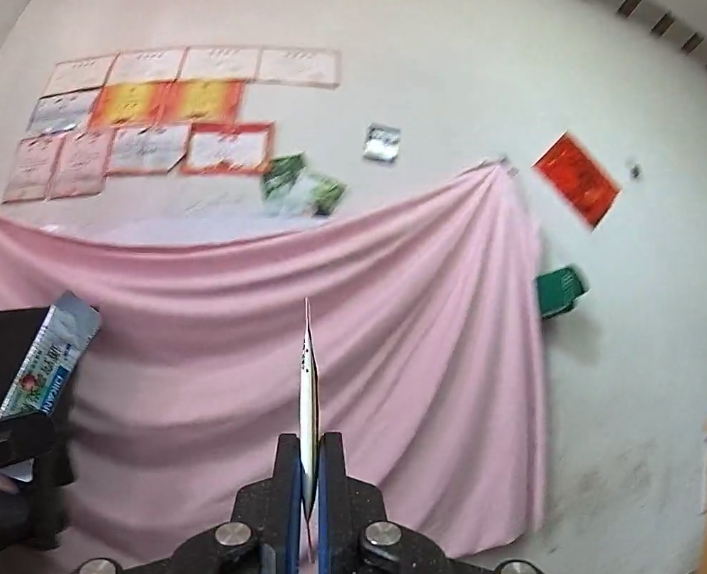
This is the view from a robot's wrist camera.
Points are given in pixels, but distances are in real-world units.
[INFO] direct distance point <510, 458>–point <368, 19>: 168.2 cm
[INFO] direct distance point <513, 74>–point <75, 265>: 177.1 cm
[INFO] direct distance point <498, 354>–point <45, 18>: 237.9 cm
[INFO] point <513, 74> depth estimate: 160.7 cm
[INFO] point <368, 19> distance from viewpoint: 156.7 cm
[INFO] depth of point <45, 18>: 139.5 cm
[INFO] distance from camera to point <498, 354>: 114.2 cm
